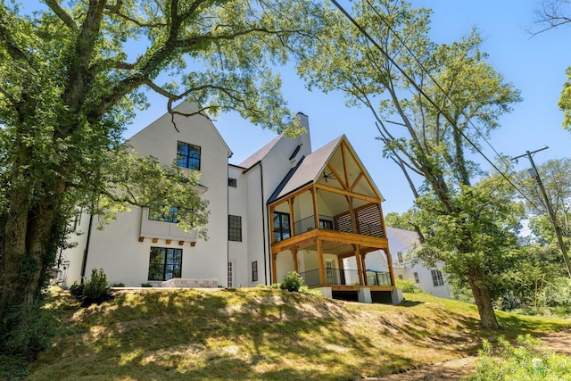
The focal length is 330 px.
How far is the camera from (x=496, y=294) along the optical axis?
73.7ft

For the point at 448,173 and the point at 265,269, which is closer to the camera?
the point at 448,173

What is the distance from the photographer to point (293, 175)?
21406 mm

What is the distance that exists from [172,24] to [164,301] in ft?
32.5

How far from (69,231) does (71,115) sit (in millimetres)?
3701

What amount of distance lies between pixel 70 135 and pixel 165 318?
5.73m

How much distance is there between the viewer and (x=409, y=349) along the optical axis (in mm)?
10250

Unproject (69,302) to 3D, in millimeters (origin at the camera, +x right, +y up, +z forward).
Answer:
(-6788, -3499, 10266)

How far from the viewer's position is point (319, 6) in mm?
15016

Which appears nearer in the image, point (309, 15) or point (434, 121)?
point (309, 15)

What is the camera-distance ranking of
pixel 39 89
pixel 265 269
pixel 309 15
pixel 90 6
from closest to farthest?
pixel 39 89 → pixel 90 6 → pixel 309 15 → pixel 265 269

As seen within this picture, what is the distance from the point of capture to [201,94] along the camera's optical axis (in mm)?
15812

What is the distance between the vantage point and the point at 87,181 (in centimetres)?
869

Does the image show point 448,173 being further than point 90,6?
Yes

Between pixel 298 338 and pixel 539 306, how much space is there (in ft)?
71.8

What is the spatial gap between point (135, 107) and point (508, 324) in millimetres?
20432

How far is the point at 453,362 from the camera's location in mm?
8906

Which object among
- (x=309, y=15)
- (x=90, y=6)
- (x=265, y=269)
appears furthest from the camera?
(x=265, y=269)

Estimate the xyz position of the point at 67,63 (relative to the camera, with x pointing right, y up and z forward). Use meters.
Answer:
(-6.33, 3.68, 9.50)

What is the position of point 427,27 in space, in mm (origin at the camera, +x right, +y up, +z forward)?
(7088, 8132, 16297)

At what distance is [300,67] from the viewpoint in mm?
17547

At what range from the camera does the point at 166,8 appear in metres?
12.2

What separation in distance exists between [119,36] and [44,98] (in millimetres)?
8929
